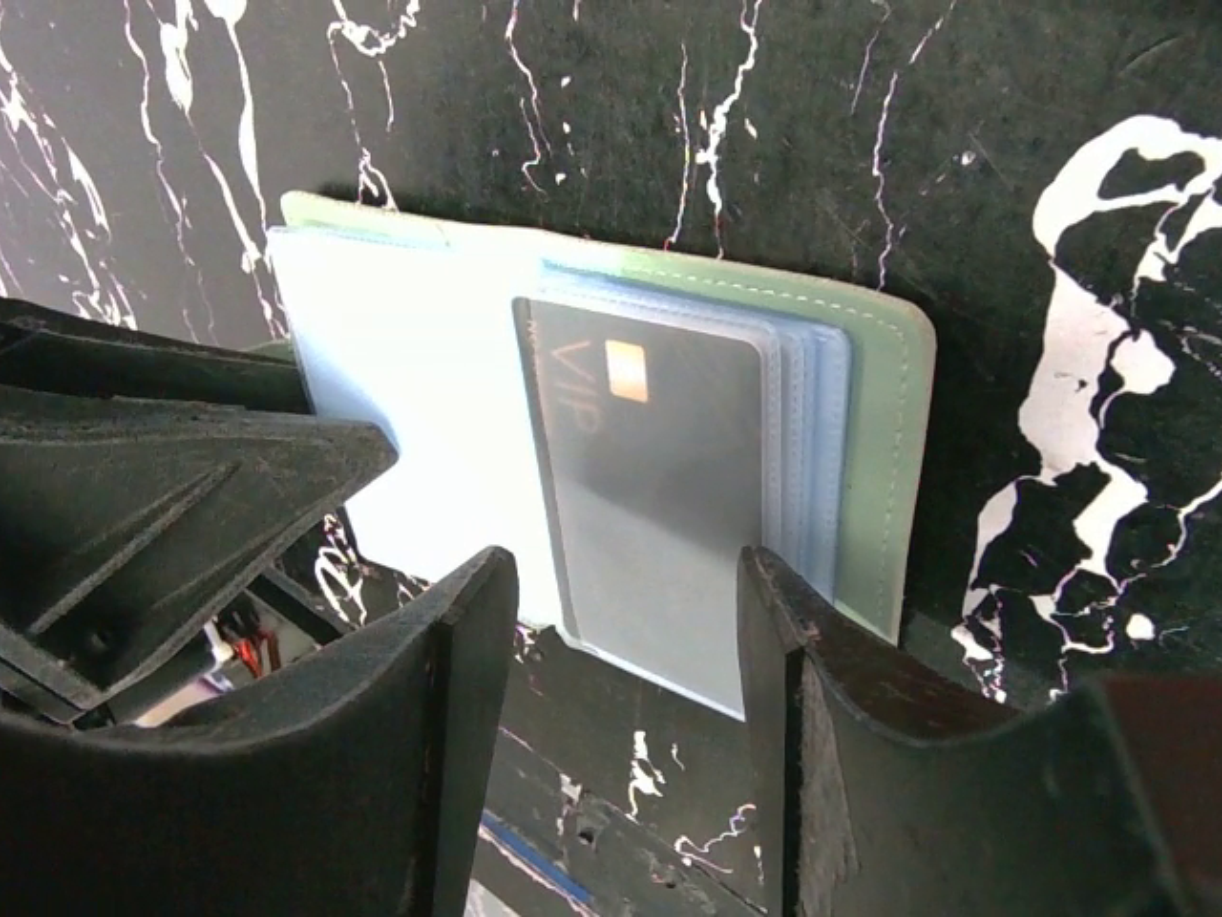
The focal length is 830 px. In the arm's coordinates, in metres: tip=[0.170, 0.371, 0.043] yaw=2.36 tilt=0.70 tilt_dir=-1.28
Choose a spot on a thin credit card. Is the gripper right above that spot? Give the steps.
Thin credit card: pixel (642, 386)
Going straight down, the gripper lands at: (674, 520)
Offset right in the image ≈ -0.006 m
Offset up in the image ≈ 0.028 m
Image right, in the arm's axes = (cos(yaw), sin(yaw)) = (cos(2.36), sin(2.36)) = (-0.710, 0.704)
Image up, in the arm's axes = (-sin(yaw), cos(yaw)) = (-0.704, -0.710)
Move = offset right × image right + offset up × image up = -0.006 × (-0.710, 0.704) + 0.028 × (-0.704, -0.710) = (-0.015, -0.024) m
Target = tip + move = (0.170, 0.371) + (-0.015, -0.024) = (0.155, 0.347) m
Distance to move = √((-0.015)² + (-0.024)²) = 0.028 m
Lined up (within 0.02 m)? 0.028 ≥ 0.02, so no
